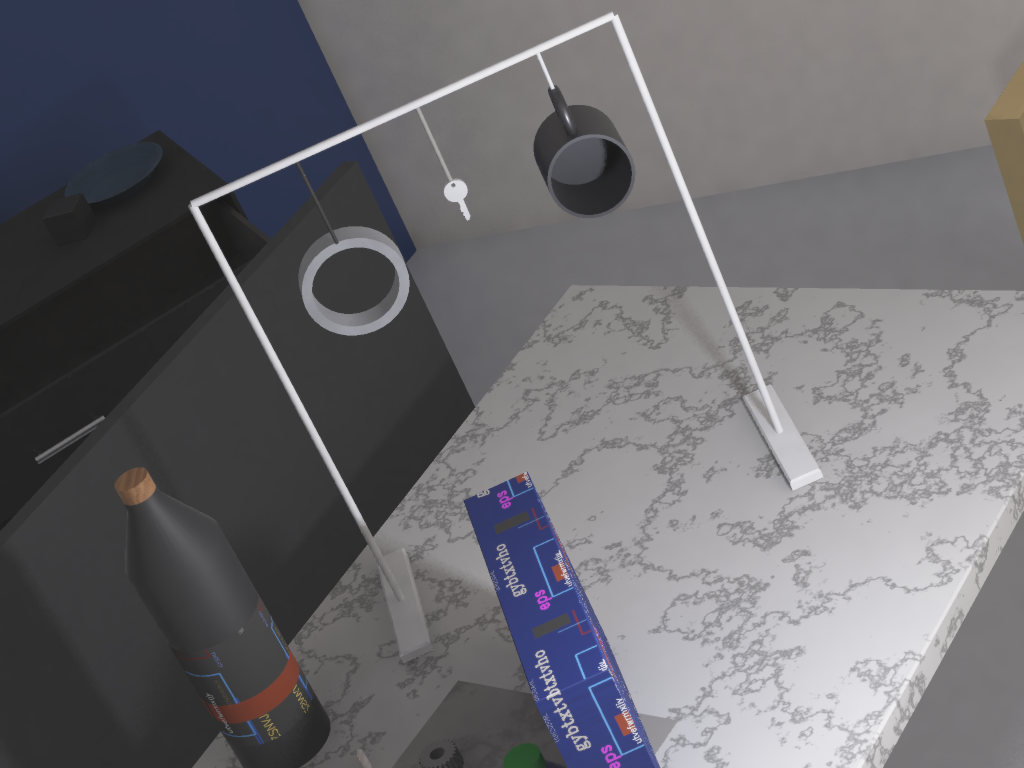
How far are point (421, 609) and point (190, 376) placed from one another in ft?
1.370

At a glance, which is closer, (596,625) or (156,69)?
(596,625)

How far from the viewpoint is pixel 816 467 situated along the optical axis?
2159 mm

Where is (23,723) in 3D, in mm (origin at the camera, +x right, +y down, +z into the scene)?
(-470, 327, 2314)

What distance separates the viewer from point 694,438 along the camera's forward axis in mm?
2287

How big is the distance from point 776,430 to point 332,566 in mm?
644

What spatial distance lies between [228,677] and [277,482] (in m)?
0.554

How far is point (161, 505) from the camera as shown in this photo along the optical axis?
1994mm

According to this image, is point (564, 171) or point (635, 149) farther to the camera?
point (635, 149)

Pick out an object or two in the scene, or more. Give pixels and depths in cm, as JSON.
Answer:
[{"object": "box", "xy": [557, 632], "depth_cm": 180.7}, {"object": "mug", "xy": [583, 159], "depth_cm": 208.9}]

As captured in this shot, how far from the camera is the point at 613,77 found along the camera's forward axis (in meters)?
4.350

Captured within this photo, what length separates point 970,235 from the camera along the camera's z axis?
4022mm

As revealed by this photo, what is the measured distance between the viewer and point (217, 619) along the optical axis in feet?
6.632

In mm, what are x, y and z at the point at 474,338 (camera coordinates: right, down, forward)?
(-68, -83, 4361)

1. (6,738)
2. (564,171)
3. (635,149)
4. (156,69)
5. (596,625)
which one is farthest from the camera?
(635,149)

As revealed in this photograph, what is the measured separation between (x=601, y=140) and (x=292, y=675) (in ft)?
1.762

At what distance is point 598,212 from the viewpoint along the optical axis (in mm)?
2035

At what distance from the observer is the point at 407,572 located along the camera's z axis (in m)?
2.266
